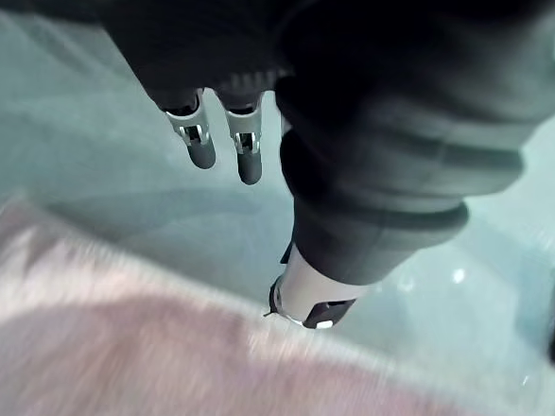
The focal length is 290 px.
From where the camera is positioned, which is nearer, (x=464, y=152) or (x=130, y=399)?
(x=464, y=152)

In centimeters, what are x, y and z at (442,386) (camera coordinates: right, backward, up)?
(9.6, -16.2, -10.4)

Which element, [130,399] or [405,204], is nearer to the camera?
[405,204]

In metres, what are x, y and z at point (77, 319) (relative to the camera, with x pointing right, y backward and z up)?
(-0.090, -0.130, -0.050)

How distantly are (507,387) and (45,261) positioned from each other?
255 mm

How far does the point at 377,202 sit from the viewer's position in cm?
6.4

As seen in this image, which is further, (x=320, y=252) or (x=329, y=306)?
(x=329, y=306)

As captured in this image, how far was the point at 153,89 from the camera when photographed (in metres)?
0.091

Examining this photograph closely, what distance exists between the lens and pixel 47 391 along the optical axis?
12.7 centimetres

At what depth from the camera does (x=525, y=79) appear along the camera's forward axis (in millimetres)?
44

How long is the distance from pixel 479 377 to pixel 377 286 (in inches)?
3.02

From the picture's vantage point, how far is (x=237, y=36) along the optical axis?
0.066m

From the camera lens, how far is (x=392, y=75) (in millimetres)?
47

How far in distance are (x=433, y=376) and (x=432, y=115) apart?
0.175 m

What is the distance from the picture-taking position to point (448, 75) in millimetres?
44

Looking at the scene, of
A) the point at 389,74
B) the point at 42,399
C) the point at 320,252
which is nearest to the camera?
the point at 389,74

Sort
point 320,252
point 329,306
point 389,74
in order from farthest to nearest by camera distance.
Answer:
point 329,306, point 320,252, point 389,74

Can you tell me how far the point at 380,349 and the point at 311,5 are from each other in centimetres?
17.1

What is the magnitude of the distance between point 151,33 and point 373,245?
0.252ft

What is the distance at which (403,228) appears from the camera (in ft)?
0.216

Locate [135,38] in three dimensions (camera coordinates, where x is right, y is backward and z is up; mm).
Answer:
(-36, -76, 43)

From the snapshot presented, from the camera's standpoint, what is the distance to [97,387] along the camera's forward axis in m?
0.129

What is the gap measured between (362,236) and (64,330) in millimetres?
139
